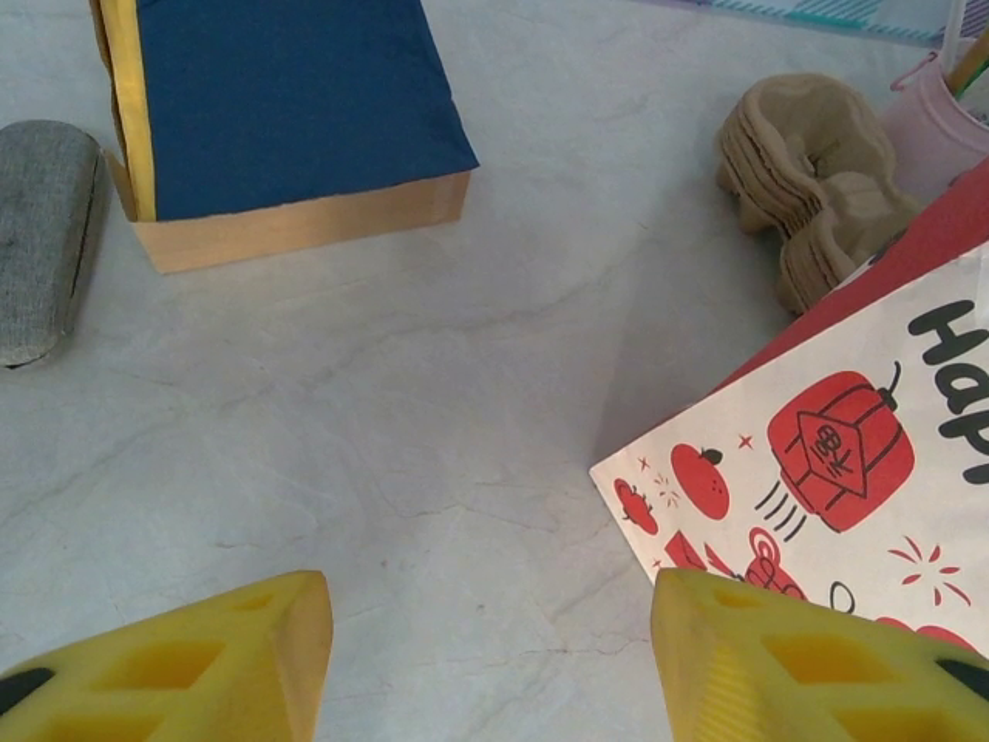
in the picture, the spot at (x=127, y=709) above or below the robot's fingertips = below
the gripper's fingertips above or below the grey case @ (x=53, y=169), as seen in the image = below
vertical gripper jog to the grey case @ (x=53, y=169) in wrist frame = up 1 inch
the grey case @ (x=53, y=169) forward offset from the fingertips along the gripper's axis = 12 inches
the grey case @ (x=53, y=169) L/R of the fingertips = left
